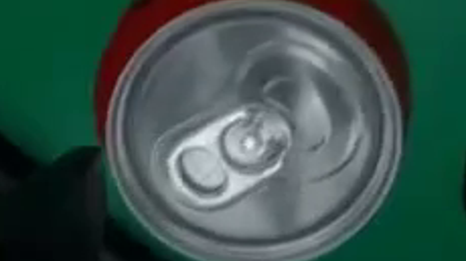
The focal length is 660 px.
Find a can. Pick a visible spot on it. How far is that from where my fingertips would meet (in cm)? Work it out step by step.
Where the fingertips would meet: pixel (280, 177), depth ≈ 11.0 cm
Can: pixel (252, 88), depth ≈ 12.4 cm
Forward = object depth - fingertip depth = 12.4 - 11.0 = 1.4 cm
Right of the fingertips ≈ -0.4 cm
Down from the fingertips ≈ -1.4 cm
Total distance = sqrt(forward^2 + right^2 + down^2) = sqrt(1.4^2 + (-0.4)^2 + (-1.4)^2) = 2.0 cm
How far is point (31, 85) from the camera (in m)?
0.258
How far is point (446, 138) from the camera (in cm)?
25.8
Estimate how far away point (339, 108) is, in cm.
12.5
